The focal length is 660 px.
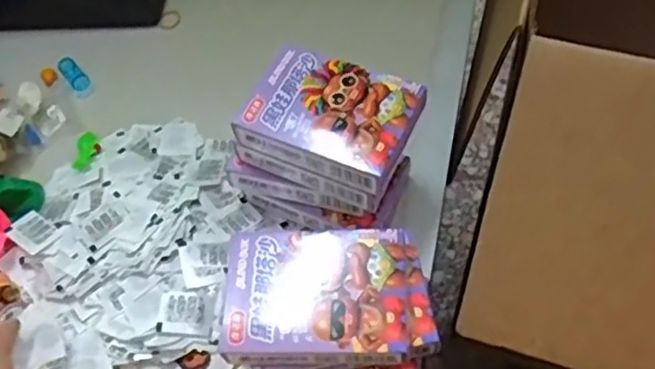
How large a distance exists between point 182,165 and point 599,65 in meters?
0.272

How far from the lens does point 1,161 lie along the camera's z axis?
455 mm

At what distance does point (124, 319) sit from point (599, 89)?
295mm

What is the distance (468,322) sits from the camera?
0.383 metres

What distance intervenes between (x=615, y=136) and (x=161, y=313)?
271 mm

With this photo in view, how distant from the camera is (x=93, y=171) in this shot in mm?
459

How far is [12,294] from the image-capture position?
1.360 feet

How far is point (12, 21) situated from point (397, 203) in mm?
364

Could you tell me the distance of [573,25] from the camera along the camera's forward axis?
50.2 centimetres

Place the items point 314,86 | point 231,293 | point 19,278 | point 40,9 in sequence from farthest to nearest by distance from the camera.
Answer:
point 40,9 → point 19,278 → point 314,86 → point 231,293

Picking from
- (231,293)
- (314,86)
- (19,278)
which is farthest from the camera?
(19,278)

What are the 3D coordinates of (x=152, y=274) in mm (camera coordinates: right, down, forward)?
(-106, 55, 405)

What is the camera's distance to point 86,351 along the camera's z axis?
386 millimetres

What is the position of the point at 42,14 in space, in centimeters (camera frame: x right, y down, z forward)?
(-23.5, -14.0, 54.9)

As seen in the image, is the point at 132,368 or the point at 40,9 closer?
the point at 132,368

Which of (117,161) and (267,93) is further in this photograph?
(117,161)

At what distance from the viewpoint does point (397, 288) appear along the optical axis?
332 millimetres

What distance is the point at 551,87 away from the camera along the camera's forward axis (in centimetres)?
36.0

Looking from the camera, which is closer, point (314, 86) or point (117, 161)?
point (314, 86)

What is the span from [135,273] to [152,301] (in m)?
0.025

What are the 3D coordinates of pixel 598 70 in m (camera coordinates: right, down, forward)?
(0.143, -0.060, 0.351)

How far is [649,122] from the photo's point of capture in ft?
1.146

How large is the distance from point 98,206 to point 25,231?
48 millimetres
